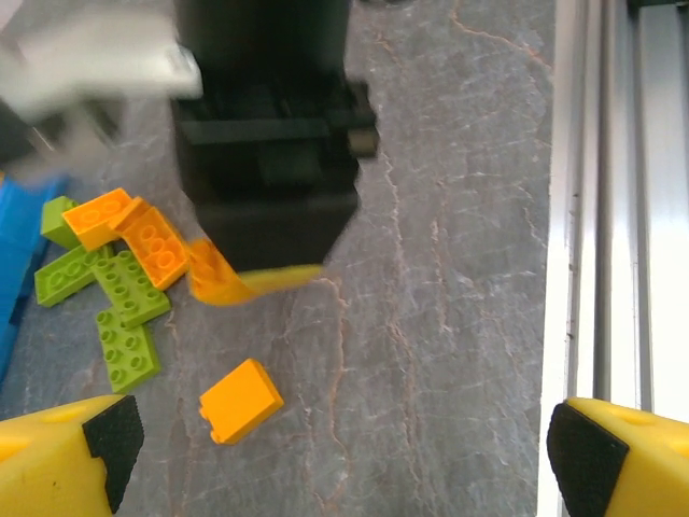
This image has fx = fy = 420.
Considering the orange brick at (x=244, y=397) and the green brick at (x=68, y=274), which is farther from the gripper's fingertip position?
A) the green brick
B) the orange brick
A)
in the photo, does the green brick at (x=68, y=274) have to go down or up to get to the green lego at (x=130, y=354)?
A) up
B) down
B)
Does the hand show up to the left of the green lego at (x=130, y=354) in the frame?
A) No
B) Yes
A)
